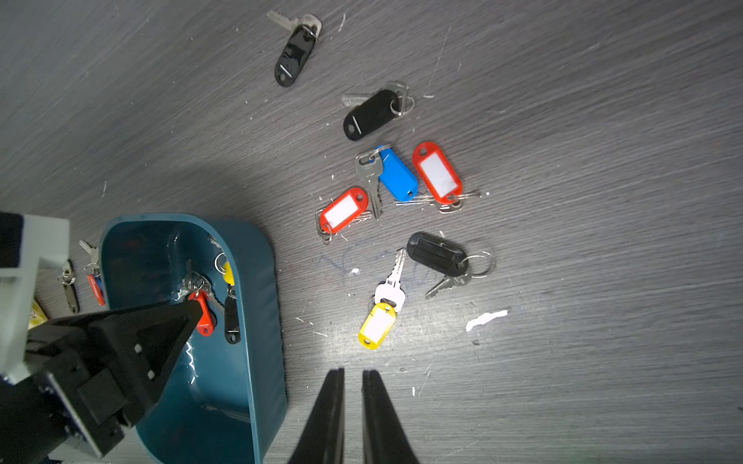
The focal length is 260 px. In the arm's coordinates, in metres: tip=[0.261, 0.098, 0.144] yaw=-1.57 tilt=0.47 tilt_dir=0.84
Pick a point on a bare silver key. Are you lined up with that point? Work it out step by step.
Bare silver key: pixel (370, 168)
Where the gripper would land: (417, 272)
Error right in the picture ≈ -0.042 m
Error up in the picture ≈ 0.080 m
Picture right, in the arm's axes = (cos(yaw), sin(yaw)) = (cos(-1.57), sin(-1.57)) = (0.001, -1.000)
Picture up, in the arm's axes = (-sin(yaw), cos(yaw)) = (1.000, 0.001)
Move = error right × picture right + error up × picture up = -0.042 × (0.001, -1.000) + 0.080 × (1.000, 0.001) = (0.080, 0.042) m
Goal = tip + move = (0.261, 0.098) + (0.080, 0.042) = (0.341, 0.140) m
Distance to move = √(0.080² + 0.042²) = 0.090 m
Lined up (within 0.02 m)? 0.090 ≥ 0.02, so no
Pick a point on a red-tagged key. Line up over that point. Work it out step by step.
Red-tagged key: pixel (442, 181)
Where the gripper would land: (417, 272)
Error right in the picture ≈ 0.016 m
Error up in the picture ≈ 0.071 m
Picture right, in the arm's axes = (cos(yaw), sin(yaw)) = (cos(-1.57), sin(-1.57)) = (0.001, -1.000)
Picture up, in the arm's axes = (-sin(yaw), cos(yaw)) = (1.000, 0.001)
Move = error right × picture right + error up × picture up = 0.016 × (0.001, -1.000) + 0.071 × (1.000, 0.001) = (0.071, -0.016) m
Goal = tip + move = (0.261, 0.098) + (0.071, -0.016) = (0.332, 0.082) m
Distance to move = √(0.071² + (-0.016)²) = 0.073 m
Lined up to begin with (within 0.02 m)? 0.073 ≥ 0.02, so no
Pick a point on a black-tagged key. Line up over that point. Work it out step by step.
Black-tagged key: pixel (437, 253)
Where the gripper would land: (417, 272)
Error right in the picture ≈ 0.016 m
Error up in the picture ≈ 0.017 m
Picture right, in the arm's axes = (cos(yaw), sin(yaw)) = (cos(-1.57), sin(-1.57)) = (0.001, -1.000)
Picture up, in the arm's axes = (-sin(yaw), cos(yaw)) = (1.000, 0.001)
Move = error right × picture right + error up × picture up = 0.016 × (0.001, -1.000) + 0.017 × (1.000, 0.001) = (0.017, -0.016) m
Goal = tip + move = (0.261, 0.098) + (0.017, -0.016) = (0.278, 0.082) m
Distance to move = √(0.017² + (-0.016)²) = 0.023 m
Lined up to begin with (within 0.02 m)? 0.023 ≥ 0.02, so no
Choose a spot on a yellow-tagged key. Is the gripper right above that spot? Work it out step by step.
Yellow-tagged key: pixel (383, 316)
Where the gripper would land: (417, 272)
Error right in the picture ≈ -0.028 m
Error up in the picture ≈ -0.040 m
Picture right, in the arm's axes = (cos(yaw), sin(yaw)) = (cos(-1.57), sin(-1.57)) = (0.001, -1.000)
Picture up, in the arm's axes = (-sin(yaw), cos(yaw)) = (1.000, 0.001)
Move = error right × picture right + error up × picture up = -0.028 × (0.001, -1.000) + (-0.040) × (1.000, 0.001) = (-0.040, 0.028) m
Goal = tip + move = (0.261, 0.098) + (-0.040, 0.028) = (0.221, 0.126) m
Distance to move = √((-0.040)² + 0.028²) = 0.049 m
Lined up (within 0.02 m)? 0.049 ≥ 0.02, so no
